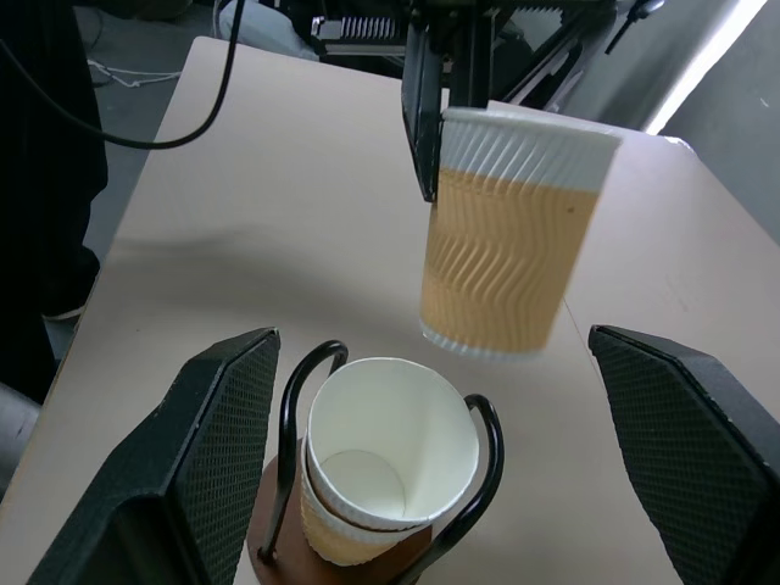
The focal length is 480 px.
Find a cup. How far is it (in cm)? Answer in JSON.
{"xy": [521, 176], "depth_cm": 15.3}
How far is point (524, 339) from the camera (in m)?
0.181
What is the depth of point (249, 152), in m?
0.476
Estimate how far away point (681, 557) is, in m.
0.072
